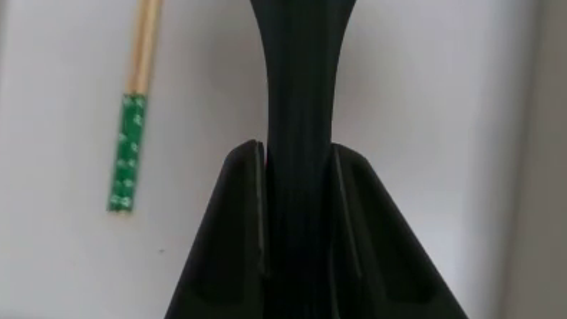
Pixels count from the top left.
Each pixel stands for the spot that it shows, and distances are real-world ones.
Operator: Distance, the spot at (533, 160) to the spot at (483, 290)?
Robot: ~8.2 centimeters
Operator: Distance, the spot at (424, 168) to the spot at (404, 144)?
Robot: ~1.9 centimeters
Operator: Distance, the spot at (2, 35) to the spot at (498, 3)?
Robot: ~29.7 centimeters
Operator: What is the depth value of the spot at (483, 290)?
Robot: ~28.2 centimeters
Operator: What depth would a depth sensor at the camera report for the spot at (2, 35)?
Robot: ~27.7 centimeters
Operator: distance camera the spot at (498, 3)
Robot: ~27.9 centimeters
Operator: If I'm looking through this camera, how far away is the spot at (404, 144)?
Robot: ~28.3 centimeters
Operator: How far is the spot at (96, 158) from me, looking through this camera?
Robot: ~28.2 centimeters
